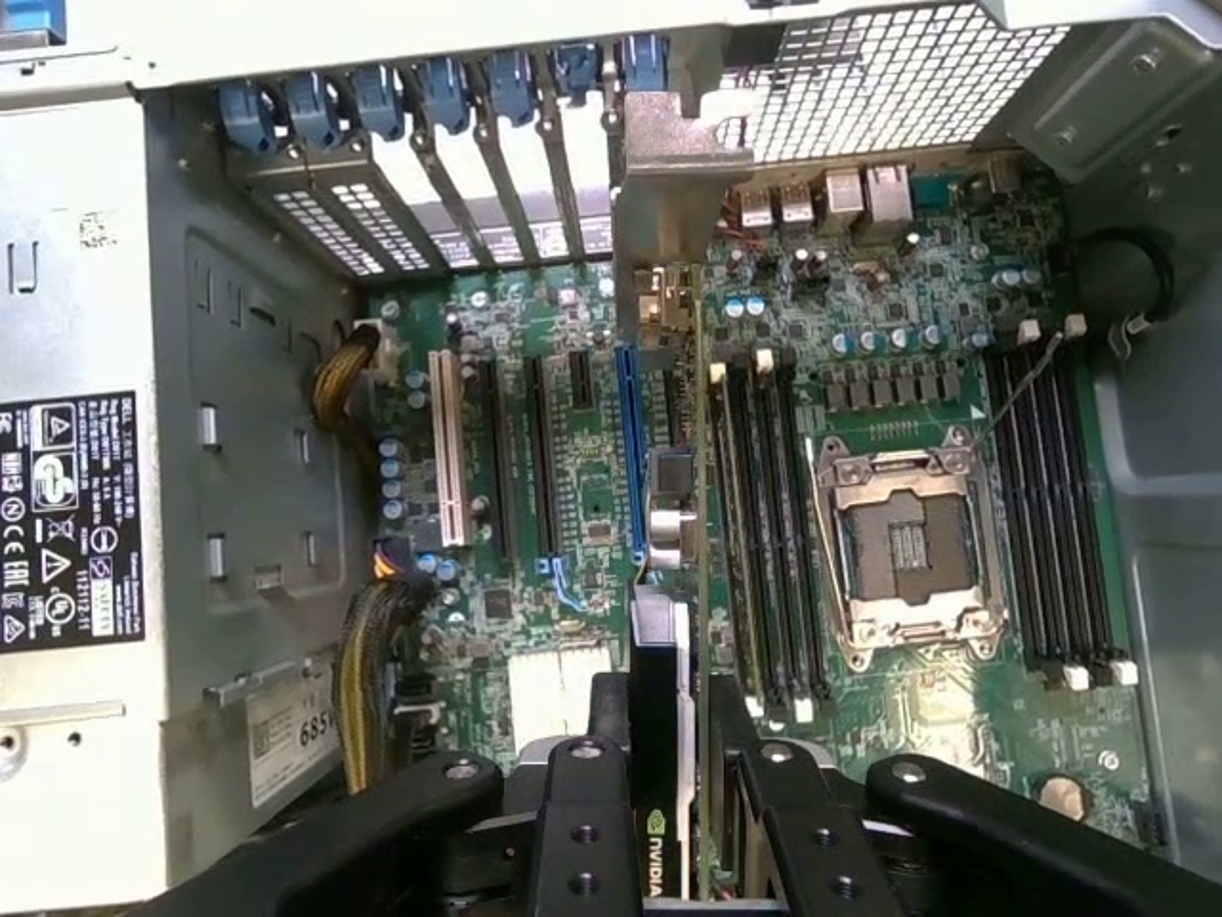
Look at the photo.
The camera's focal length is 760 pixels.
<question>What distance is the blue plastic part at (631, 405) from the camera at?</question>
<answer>33 centimeters.</answer>
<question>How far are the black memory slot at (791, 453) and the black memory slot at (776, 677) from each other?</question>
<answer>10 centimeters.</answer>
